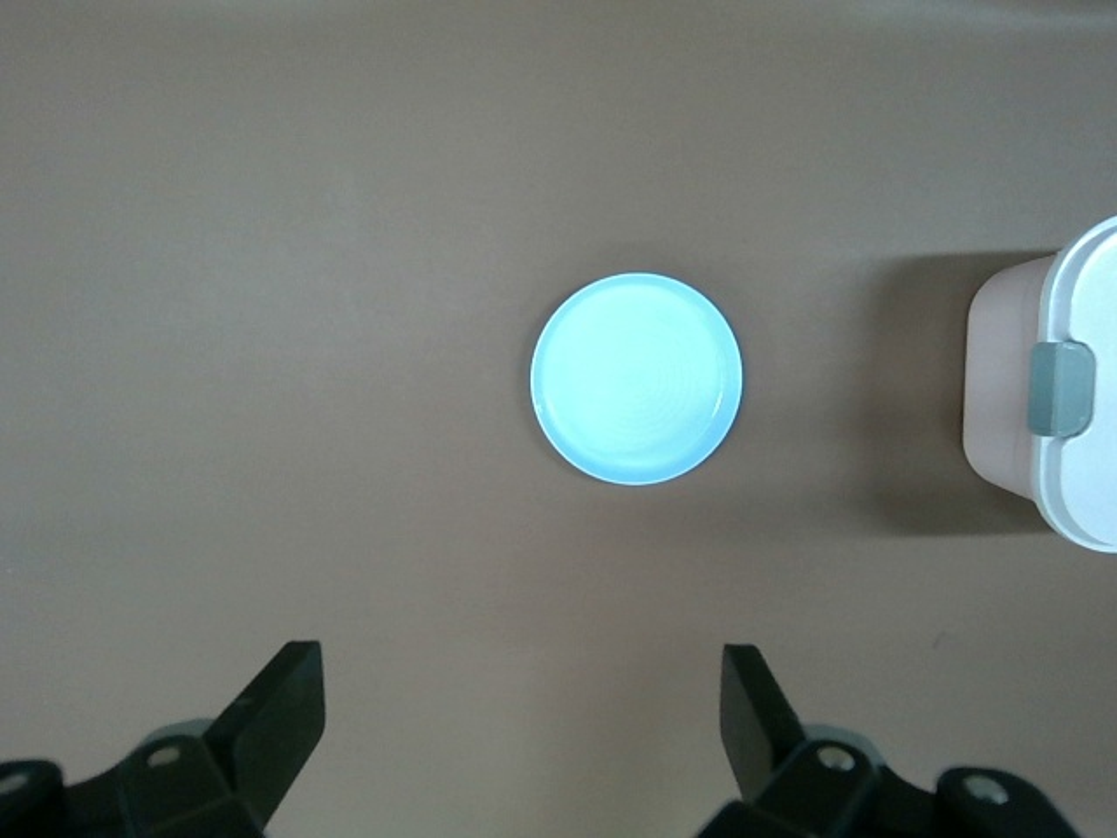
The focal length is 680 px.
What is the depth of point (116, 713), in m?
0.645
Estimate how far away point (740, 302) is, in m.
0.605
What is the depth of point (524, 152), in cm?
58.8
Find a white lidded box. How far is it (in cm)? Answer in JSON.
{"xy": [1063, 395], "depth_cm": 45.8}
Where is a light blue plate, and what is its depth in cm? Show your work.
Location: (637, 379)
Edge pixels: (531, 378), (742, 378)
Size in the image = 742 − 531 = 211 px
Actual size ≈ 18.6 cm
Depth = focal length × actual size / size in the image = 680 × 18.6 / 211 = 59.9 cm
